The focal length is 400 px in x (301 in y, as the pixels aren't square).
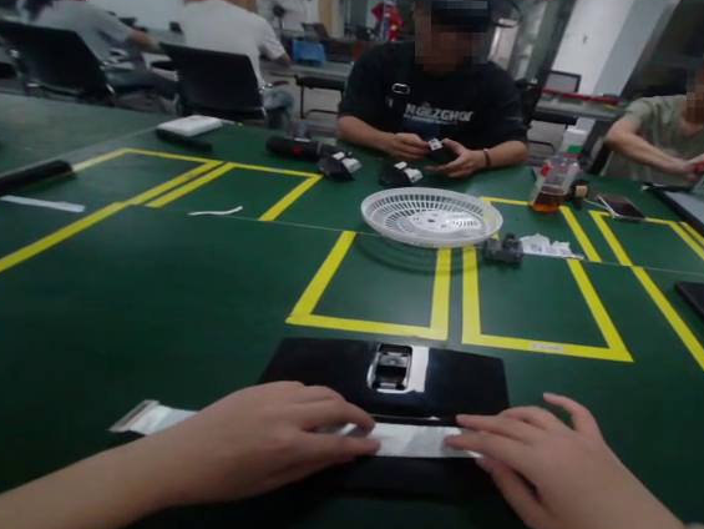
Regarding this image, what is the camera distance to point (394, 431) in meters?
0.315

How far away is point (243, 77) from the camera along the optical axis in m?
2.215

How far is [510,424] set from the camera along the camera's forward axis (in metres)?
0.283

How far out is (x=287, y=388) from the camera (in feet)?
1.028

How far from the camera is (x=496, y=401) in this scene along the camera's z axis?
337 millimetres

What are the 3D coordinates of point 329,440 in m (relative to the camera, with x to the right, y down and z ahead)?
(-0.013, 0.155, 0.272)

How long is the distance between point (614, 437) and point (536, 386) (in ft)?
0.280

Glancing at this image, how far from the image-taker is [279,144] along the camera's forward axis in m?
0.948

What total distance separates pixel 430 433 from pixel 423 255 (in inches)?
13.84

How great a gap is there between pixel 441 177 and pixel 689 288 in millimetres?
559

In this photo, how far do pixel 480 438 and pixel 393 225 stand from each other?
0.426m

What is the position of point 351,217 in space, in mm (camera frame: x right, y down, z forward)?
(5, -105, 691)

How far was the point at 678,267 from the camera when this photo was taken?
0.566 metres

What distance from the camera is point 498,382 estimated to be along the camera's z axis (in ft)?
1.181

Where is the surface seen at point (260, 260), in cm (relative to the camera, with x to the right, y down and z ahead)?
(-12.2, -0.7, 61.3)

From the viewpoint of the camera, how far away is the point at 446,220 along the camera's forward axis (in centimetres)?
63.5
